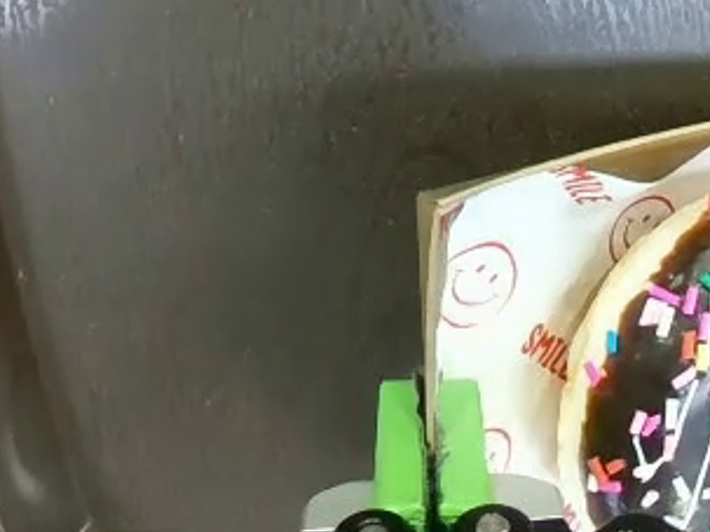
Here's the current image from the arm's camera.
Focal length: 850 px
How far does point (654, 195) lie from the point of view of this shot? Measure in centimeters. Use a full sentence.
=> The estimated depth of point (654, 195) from the camera is 15.9 centimeters.
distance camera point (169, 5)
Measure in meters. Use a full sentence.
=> The camera sees point (169, 5) at a depth of 0.191 meters.
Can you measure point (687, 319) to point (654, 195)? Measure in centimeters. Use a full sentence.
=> Taking depth into account, point (687, 319) and point (654, 195) are 2.6 centimeters apart.
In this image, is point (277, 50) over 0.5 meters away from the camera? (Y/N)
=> N
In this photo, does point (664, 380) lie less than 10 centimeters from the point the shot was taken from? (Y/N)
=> N
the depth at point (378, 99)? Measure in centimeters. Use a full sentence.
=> Point (378, 99) appears at a camera distance of 19.6 centimeters.
